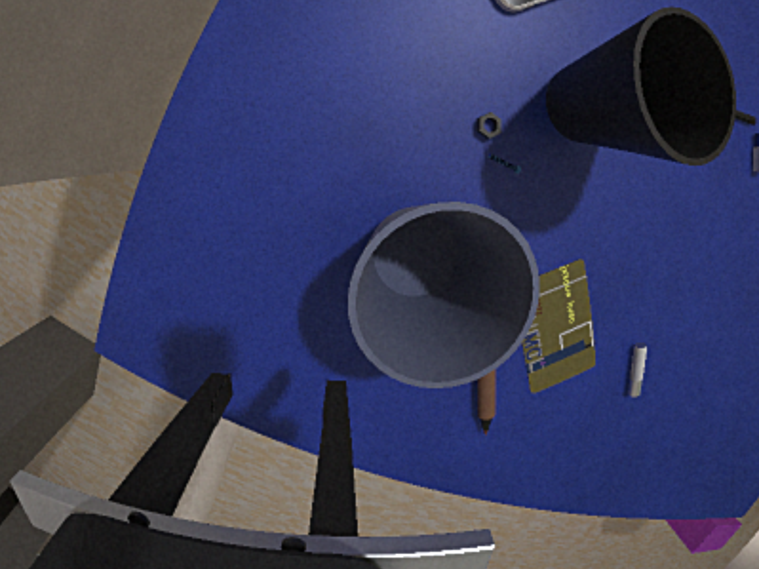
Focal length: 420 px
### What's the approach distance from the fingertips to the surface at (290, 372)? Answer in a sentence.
The forward distance from the fingertips along the gripper's pointing direction to the surface at (290, 372) is 96 mm.

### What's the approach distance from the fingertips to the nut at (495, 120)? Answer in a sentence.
The forward distance from the fingertips along the gripper's pointing direction to the nut at (495, 120) is 89 mm.

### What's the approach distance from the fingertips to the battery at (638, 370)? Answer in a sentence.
The forward distance from the fingertips along the gripper's pointing direction to the battery at (638, 370) is 92 mm.

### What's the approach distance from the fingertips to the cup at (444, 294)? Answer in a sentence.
The forward distance from the fingertips along the gripper's pointing direction to the cup at (444, 294) is 84 mm.

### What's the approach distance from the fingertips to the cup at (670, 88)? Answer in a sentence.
The forward distance from the fingertips along the gripper's pointing direction to the cup at (670, 88) is 37 mm.

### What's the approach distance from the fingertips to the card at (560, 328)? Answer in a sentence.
The forward distance from the fingertips along the gripper's pointing direction to the card at (560, 328) is 98 mm.

